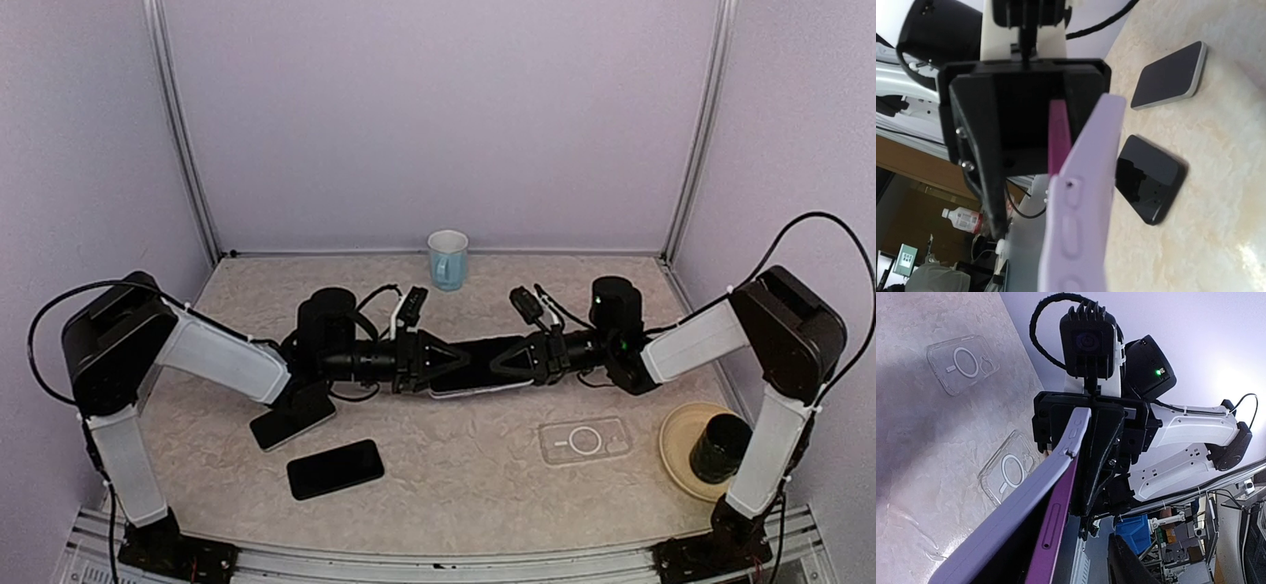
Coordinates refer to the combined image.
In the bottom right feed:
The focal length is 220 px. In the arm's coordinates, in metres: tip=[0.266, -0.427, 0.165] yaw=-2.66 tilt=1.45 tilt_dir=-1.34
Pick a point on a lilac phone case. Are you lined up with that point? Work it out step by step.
Lilac phone case: at (1008, 518)
Going straight down, the gripper lands at: (919, 554)
Error right in the image ~ -0.043 m (as if seen from straight overhead; perspective puts the point's pixel right of the landing spot)
Error up in the image ~ -0.005 m (as if seen from straight overhead; perspective puts the point's pixel above the landing spot)
Image right, in the arm's axes = (cos(yaw), sin(yaw)) = (cos(-2.66), sin(-2.66)) = (-0.886, -0.463)
Image up, in the arm's axes = (-sin(yaw), cos(yaw)) = (0.463, -0.886)
Move = error right * image right + error up * image up = -0.043 * (-0.886, -0.463) + (-0.005) * (0.463, -0.886) = (0.036, 0.024) m
Goal = tip + move = (0.266, -0.427) + (0.036, 0.024) = (0.302, -0.403) m
Length of the move = sqrt(0.036**2 + 0.024**2) = 0.043 m
Lined up (within 0.02 m)? 0.043 >= 0.02, so no
